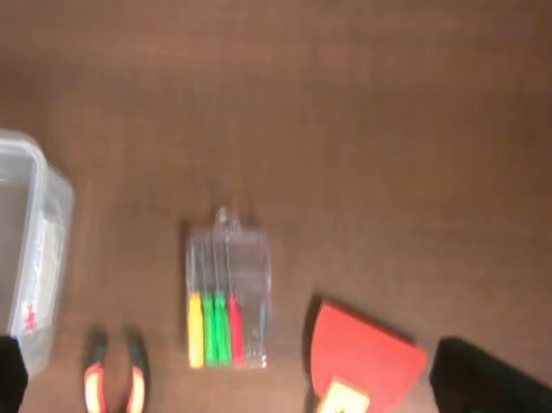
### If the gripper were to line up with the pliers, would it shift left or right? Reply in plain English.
Left!

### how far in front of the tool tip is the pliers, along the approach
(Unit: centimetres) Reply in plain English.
Still 18.1 centimeters.

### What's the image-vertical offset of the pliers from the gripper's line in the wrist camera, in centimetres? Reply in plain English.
21.0 centimeters down relative to the gripper axis.

